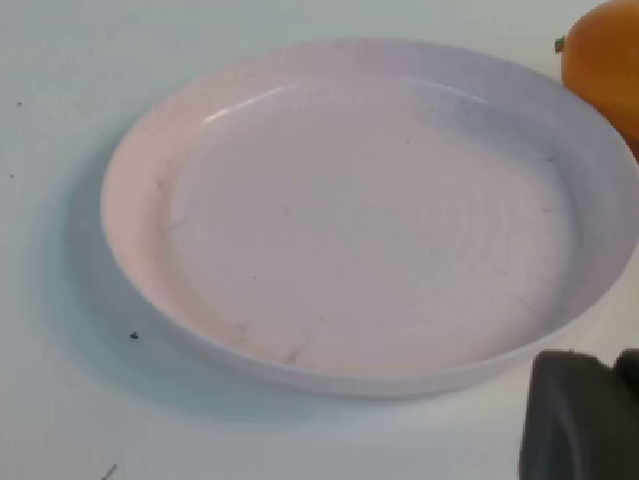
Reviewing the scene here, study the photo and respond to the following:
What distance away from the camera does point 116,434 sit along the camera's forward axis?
9.89 inches

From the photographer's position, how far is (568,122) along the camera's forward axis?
13.06 inches

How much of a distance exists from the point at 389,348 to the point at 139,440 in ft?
0.261

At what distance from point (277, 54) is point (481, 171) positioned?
0.338 feet

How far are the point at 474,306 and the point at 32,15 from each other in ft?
0.940

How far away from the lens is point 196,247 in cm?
30.4

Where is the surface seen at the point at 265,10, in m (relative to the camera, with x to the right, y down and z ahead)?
(-0.027, -0.114, 0.435)

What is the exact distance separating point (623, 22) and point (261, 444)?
0.199m

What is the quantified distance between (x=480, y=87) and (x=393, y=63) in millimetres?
38

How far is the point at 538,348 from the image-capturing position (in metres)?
0.252

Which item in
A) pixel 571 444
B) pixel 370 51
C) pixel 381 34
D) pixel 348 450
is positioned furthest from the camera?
pixel 381 34

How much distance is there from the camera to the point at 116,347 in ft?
0.904

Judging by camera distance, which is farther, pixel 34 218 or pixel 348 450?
pixel 34 218

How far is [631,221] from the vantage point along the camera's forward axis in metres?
0.290

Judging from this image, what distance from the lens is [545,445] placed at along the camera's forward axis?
98 millimetres

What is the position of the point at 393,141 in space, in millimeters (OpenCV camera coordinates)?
(29, -39, 346)

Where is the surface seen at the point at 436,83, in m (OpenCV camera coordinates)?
(0.048, -0.065, 0.367)

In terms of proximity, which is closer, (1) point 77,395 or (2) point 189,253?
(1) point 77,395

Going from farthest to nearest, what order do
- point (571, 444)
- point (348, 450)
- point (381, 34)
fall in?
point (381, 34)
point (348, 450)
point (571, 444)

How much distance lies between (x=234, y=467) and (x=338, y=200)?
0.115 meters

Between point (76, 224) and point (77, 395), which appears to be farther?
point (76, 224)

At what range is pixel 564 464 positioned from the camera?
87mm

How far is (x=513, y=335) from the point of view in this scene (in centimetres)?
27.3
